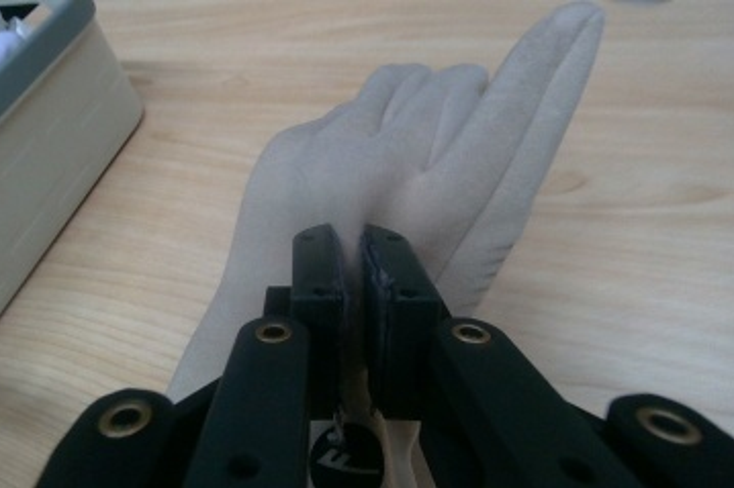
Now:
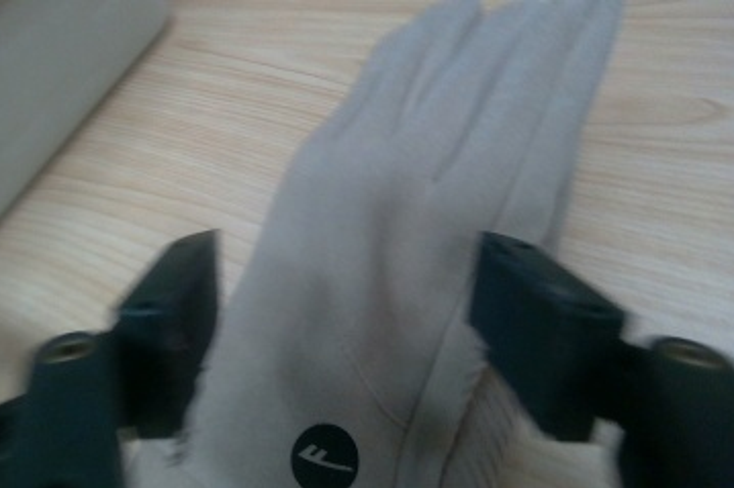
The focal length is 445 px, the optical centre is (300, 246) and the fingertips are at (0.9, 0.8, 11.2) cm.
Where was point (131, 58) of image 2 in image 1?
[113, 153]
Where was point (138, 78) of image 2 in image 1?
[119, 169]
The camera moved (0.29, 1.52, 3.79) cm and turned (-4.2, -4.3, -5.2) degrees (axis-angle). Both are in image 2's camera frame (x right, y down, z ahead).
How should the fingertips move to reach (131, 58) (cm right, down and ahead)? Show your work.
Match in image 1: (113, 153)
Lens distortion: small
Without the rotation = (113, 153) rotated by (4.2, 4.3, 5.2) degrees = (158, 106)
Parallax in y = 106 - 58 = 48 px
Pixels from centre = 106 - 246 = -140 px
Depth = (focal length * move down - pixels from centre * move ahead) / parallax = (445 * 1.52 - (-140) * 3.79) / 48 = (676.4 - (-530.6)) / 48 = 1207 / 48 = 25.1 cm
Right of the camera = (x - centre x) * depth / focal length = (131 - 300) * 25.1 / 445 = -9.5 cm
Down from the camera = (y - centre y) * depth / focal length = (58 - 246) * 25.1 / 445 = -10.6 cm
From the fingertips = (right, down, depth) - fingertips = (-9.5, -10.6, 25.1) - (0.9, 0.8, 11.2) = (-10.4, -11.4, 13.9) cm
Between the fingers? no
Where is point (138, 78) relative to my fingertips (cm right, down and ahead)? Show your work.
Match in image 1: (119, 169)
Lens distortion: small
Without the rotation = (119, 169) rotated by (4.2, 4.3, 5.2) degrees = (163, 123)
Parallax in y = 123 - 78 = 45 px
Pixels from centre = 123 - 246 = -123 px
Depth = (focal length * move down - pixels from centre * move ahead) / parallax = (445 * 1.52 - (-123) * 3.79) / 45 = (676.4 - (-466.17)) / 45 = 1142.57 / 45 = 25.4 cm
Right of the camera = (x - centre x) * depth / focal length = (138 - 300) * 25.4 / 445 = -9.2 cm
Down from the camera = (y - centre y) * depth / focal length = (78 - 246) * 25.4 / 445 = -9.6 cm
From the fingertips = (right, down, depth) - fingertips = (-9.2, -9.6, 25.4) - (0.9, 0.8, 11.2) = (-10.1, -10.4, 14.2) cm
Between the fingers? no
